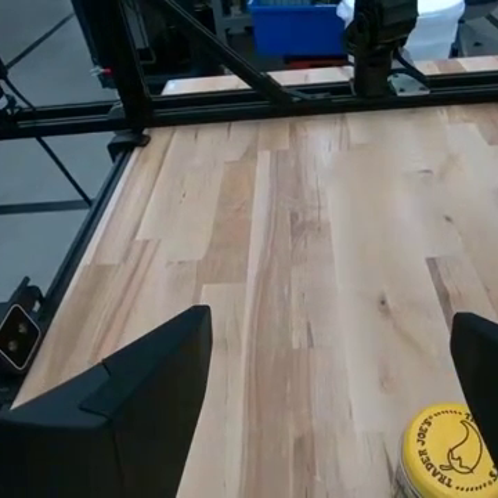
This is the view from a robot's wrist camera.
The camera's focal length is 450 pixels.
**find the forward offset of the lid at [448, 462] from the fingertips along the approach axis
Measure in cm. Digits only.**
5.7

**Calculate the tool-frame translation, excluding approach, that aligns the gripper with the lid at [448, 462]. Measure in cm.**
6.0 right; 10.2 down

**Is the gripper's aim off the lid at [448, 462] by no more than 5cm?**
no

